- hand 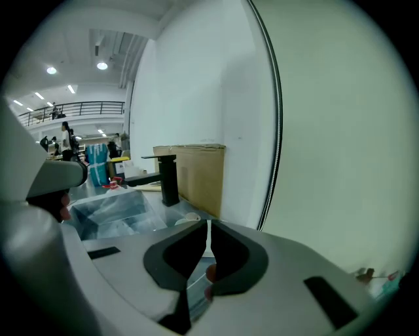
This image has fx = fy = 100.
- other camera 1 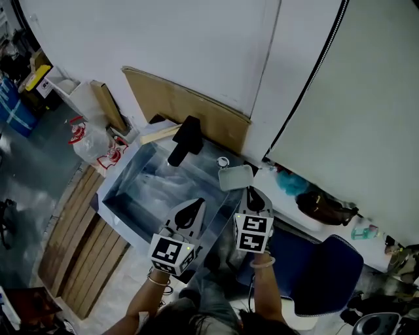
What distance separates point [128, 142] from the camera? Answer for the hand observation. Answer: 3.383m.
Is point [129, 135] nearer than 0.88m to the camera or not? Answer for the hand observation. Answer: No.
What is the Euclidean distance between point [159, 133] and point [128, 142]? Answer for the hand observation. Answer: 4.238m.
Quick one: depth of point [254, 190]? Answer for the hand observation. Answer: 0.219m.
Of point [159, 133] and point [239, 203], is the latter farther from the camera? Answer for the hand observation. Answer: No.
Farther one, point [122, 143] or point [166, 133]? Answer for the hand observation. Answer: Point [122, 143].
